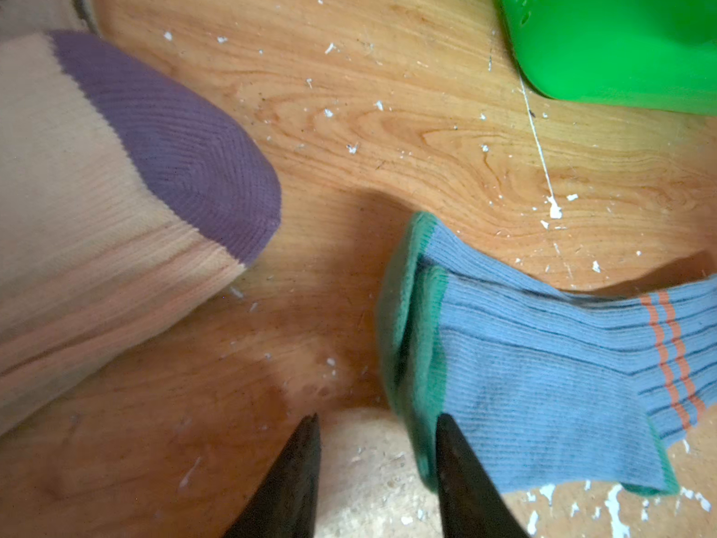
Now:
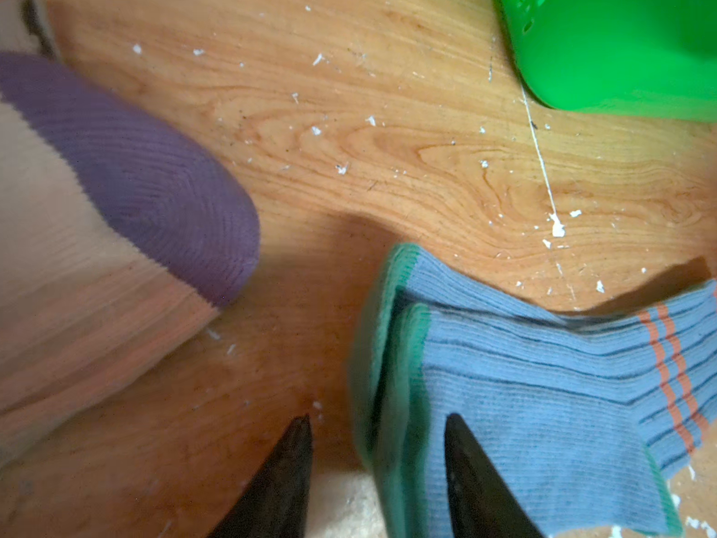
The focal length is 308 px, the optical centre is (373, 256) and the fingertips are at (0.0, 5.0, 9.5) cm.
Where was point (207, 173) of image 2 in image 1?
[236, 140]
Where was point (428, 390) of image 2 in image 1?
[444, 347]
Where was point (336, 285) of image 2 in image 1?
[348, 254]
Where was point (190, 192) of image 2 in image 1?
[221, 158]
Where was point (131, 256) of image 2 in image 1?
[166, 217]
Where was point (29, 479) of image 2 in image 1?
[78, 411]
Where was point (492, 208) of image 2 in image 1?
[492, 190]
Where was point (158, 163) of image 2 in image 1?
[194, 130]
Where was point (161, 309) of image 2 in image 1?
[194, 264]
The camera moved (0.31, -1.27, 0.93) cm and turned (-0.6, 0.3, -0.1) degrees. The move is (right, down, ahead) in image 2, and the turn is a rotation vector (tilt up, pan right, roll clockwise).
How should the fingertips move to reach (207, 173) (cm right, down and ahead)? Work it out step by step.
In image 1: (236, 140)
Lens distortion: small
Without the rotation = (236, 140) rotated by (0.6, -0.3, 0.1) degrees = (234, 136)
Parallax in y = 136 - 173 = -37 px
Pixels from centre = 136 - 256 = -120 px
Depth = (focal length * move down - pixels from centre * move ahead) / parallax = (308 * (-1.27) - (-120) * 0.93) / (-37) = (-391.16 - (-111.6)) / (-37) = -279.56 / (-37) = 7.6 cm
Right of the camera = (x - centre x) * depth / focal length = (207 - 373) * 7.6 / 308 = -4.1 cm
Down from the camera = (y - centre y) * depth / focal length = (173 - 256) * 7.6 / 308 = -2.0 cm
Offset = (right, down, depth) - fingertips = (-4.1, -2.0, 7.6) - (0.0, 5.0, 9.5) = (-4.1, -7.0, -1.9) cm
Between the fingers? no
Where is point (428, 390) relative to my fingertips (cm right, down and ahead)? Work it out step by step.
In image 1: (444, 347)
Lens distortion: small
Without the rotation = (444, 347) rotated by (0.6, -0.3, 0.1) degrees = (442, 344)
Parallax in y = 344 - 390 = -46 px
Pixels from centre = 344 - 256 = 88 px
Depth = (focal length * move down - pixels from centre * move ahead) / parallax = (308 * (-1.27) - 88 * 0.93) / (-46) = (-391.16 - 81.84) / (-46) = -473 / (-46) = 10.3 cm
Right of the camera ~ 1.8 cm
Down from the camera ~ 4.2 cm
Offset = (right, down, depth) - fingertips = (1.8, 4.2, 10.3) - (0.0, 5.0, 9.5) = (1.8, -0.8, 0.8) cm
Between the fingers? maybe
